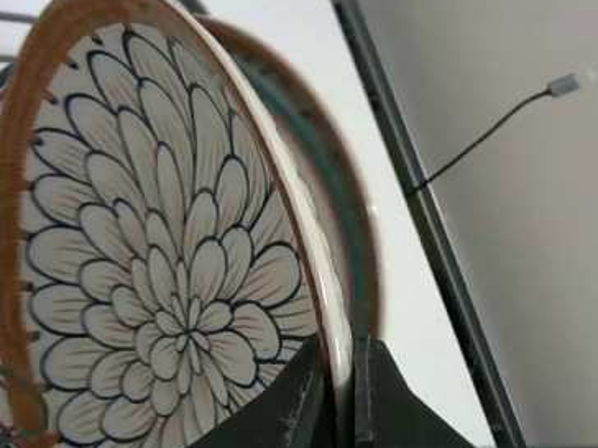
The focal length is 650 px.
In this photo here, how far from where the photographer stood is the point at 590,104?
2.589 ft

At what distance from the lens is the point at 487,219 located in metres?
0.892

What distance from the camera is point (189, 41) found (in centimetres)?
15.7

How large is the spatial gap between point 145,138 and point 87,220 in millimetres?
44

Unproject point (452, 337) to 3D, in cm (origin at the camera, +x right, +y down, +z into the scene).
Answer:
(17.3, 12.7, 70.3)

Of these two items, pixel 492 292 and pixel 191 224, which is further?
pixel 492 292

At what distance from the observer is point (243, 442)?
84 mm

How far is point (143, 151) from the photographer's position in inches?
7.85

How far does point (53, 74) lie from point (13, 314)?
0.091 meters

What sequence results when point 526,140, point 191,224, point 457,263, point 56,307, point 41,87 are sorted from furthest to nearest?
point 457,263, point 526,140, point 56,307, point 41,87, point 191,224

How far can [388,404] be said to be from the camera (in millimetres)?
96

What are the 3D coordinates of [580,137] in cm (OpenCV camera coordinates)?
(36.3, -11.3, 80.2)

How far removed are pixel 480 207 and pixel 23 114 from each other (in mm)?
756

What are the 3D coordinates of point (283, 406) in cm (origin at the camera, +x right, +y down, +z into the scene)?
(-0.2, 2.8, 9.8)

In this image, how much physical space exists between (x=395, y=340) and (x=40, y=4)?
1.299ft

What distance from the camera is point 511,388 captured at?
91.8cm

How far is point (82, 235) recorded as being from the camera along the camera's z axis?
0.743 feet

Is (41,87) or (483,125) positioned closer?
(41,87)

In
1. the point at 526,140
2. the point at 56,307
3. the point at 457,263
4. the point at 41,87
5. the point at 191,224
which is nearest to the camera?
the point at 191,224

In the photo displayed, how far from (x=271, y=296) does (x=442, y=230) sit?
78.3cm

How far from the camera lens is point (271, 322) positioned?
0.168 m

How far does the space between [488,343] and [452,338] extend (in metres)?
0.255

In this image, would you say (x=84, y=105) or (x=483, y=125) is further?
(x=483, y=125)
